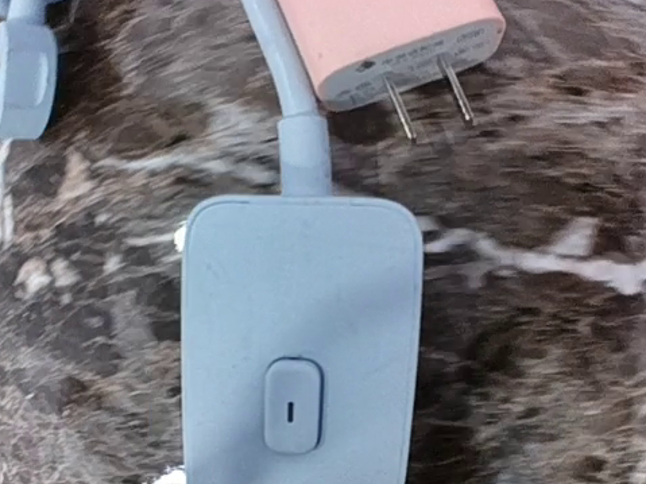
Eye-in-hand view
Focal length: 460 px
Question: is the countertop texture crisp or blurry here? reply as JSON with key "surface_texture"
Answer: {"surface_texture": "blurry"}

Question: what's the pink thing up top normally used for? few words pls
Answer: Charging devices from a wall outlet

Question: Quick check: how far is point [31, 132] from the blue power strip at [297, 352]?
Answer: 11 cm.

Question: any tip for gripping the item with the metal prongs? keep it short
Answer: Grip the plastic body, avoid bending the prongs

